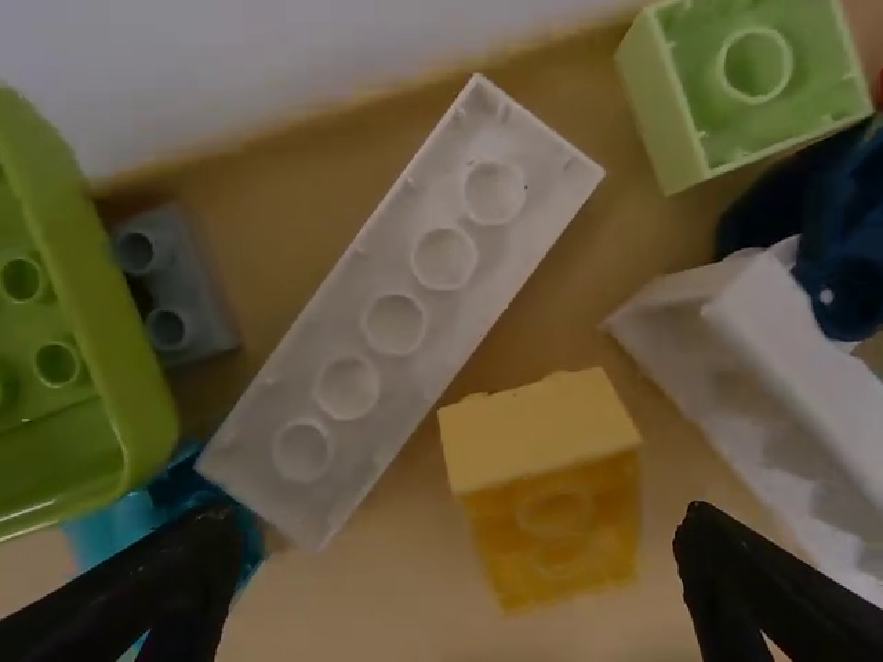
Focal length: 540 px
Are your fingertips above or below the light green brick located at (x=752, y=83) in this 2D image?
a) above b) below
b

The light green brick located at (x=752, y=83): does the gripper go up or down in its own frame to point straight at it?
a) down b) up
b

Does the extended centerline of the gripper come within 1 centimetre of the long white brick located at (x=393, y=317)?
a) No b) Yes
a

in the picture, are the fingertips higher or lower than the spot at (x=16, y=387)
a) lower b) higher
a

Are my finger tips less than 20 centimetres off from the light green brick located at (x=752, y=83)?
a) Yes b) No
a

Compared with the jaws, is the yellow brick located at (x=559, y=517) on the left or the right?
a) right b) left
a

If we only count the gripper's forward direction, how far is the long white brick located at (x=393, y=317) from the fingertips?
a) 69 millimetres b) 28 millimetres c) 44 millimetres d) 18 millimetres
b

